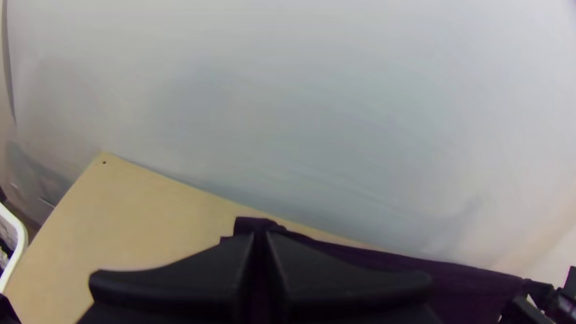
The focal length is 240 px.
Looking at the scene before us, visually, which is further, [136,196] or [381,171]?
[381,171]

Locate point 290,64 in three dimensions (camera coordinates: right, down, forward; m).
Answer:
(0.005, -0.129, 0.303)

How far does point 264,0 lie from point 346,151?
0.847 feet

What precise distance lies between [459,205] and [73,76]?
0.847 m

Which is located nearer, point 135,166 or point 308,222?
point 135,166

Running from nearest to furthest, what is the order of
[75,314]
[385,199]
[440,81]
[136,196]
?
1. [75,314]
2. [440,81]
3. [136,196]
4. [385,199]

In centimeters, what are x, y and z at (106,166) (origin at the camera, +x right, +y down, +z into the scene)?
(-33.3, 0.5, 35.4)

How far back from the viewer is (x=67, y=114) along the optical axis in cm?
32.6

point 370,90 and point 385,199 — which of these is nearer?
point 370,90

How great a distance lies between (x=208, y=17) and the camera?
10.16 inches

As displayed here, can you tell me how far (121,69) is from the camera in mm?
290

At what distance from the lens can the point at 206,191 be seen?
17.04 inches

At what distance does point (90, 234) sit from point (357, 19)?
0.479 metres

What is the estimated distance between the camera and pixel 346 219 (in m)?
0.480

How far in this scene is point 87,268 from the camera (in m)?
0.220

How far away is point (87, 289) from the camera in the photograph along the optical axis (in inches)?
7.88

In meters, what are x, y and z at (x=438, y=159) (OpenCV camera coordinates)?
(0.284, -0.009, 0.391)

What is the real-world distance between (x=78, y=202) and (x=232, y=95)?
310mm

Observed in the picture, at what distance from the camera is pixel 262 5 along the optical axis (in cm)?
25.3

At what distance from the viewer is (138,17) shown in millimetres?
245

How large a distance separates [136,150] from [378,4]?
1.494ft

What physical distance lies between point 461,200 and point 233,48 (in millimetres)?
555

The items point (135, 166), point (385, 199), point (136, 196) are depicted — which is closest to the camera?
point (136, 196)
